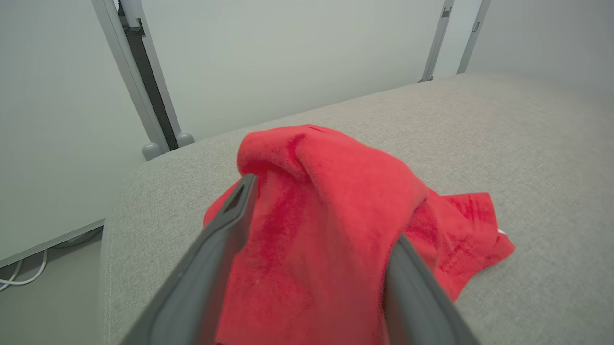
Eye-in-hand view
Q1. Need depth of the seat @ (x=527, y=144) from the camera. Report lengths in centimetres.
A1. The seat @ (x=527, y=144) sits about 32 cm away.

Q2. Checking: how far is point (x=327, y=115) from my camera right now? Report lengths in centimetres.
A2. I'd estimate 41 cm.

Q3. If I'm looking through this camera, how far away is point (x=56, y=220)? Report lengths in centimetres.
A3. Approximately 52 cm.

